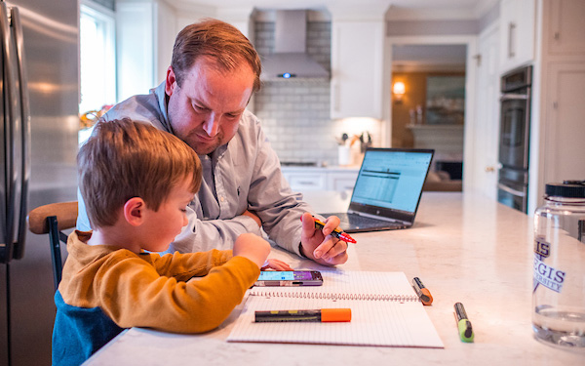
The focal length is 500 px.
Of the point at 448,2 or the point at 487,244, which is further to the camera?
the point at 448,2

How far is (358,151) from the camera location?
5711 mm

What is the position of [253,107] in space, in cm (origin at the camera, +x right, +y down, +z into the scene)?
(-45, -88, 583)

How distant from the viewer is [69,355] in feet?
3.10

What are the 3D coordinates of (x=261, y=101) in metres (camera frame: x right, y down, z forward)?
(-0.36, -0.95, 5.88)

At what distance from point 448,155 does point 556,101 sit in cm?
746

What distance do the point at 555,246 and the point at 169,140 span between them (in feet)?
2.14

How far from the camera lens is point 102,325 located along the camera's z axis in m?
0.88

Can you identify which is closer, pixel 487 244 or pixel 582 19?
pixel 487 244

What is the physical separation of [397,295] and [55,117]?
1850 mm

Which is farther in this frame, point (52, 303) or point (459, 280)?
point (52, 303)

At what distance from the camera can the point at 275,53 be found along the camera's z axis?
5.56 m

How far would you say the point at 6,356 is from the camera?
2.01m

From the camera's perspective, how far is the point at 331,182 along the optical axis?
5.21m

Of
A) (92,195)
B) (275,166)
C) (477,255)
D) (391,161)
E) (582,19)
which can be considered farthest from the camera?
(582,19)

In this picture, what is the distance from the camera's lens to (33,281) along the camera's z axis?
7.00 feet

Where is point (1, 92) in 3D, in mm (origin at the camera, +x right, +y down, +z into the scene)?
(-1062, -331, 1820)

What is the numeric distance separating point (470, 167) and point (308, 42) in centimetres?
234

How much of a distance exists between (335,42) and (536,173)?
2.61 metres

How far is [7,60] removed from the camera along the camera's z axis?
177cm

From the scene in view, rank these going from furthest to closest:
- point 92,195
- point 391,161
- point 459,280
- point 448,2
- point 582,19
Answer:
point 448,2, point 582,19, point 391,161, point 459,280, point 92,195

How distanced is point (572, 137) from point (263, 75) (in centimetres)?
305

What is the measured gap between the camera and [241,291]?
797 mm
